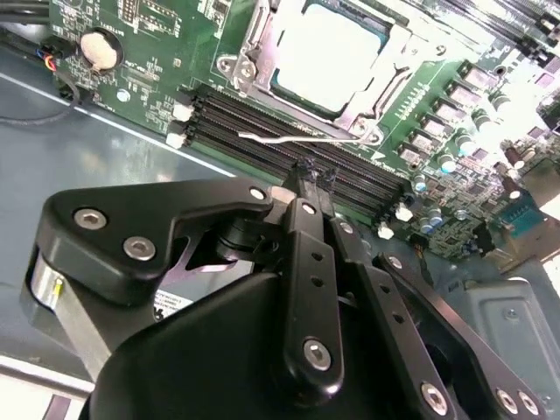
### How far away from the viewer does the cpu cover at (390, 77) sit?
It's roughly 173 mm from the lens.

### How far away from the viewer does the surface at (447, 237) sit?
It's roughly 248 mm from the lens.

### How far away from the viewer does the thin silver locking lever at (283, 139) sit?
It's roughly 212 mm from the lens.

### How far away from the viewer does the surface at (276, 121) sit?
It's roughly 205 mm from the lens.

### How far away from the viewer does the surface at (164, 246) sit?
It's roughly 75 mm from the lens.

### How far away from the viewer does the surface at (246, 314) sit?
It's roughly 73 mm from the lens.

